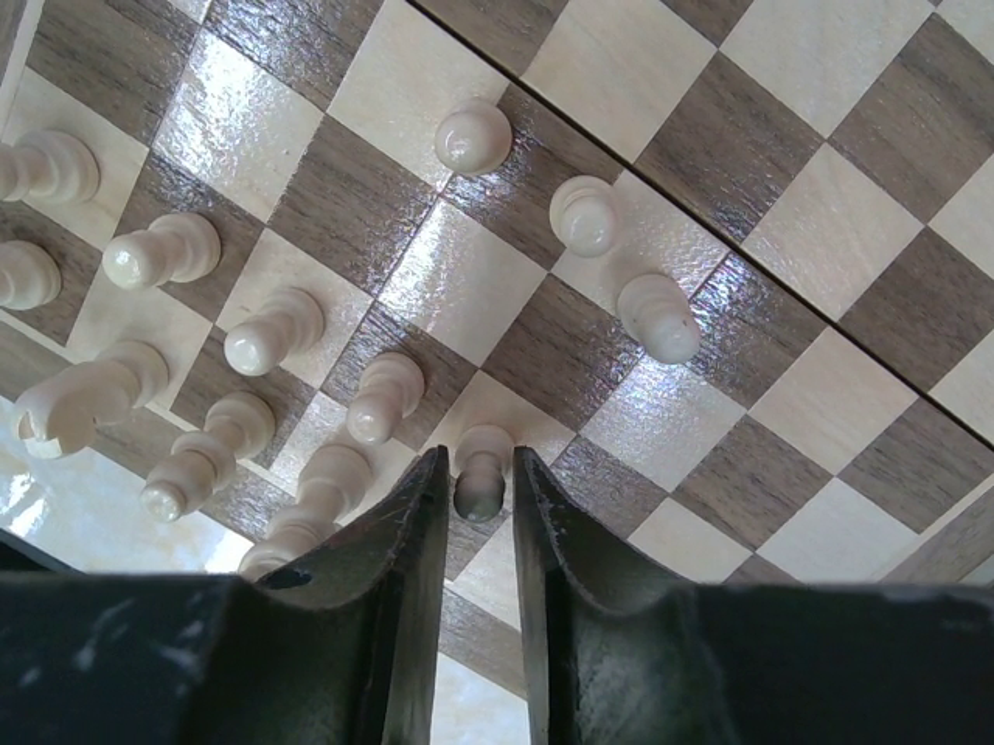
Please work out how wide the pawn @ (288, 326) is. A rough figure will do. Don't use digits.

Twelve millimetres.

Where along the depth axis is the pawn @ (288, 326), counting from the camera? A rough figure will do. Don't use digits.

One hundred thirty-seven millimetres.

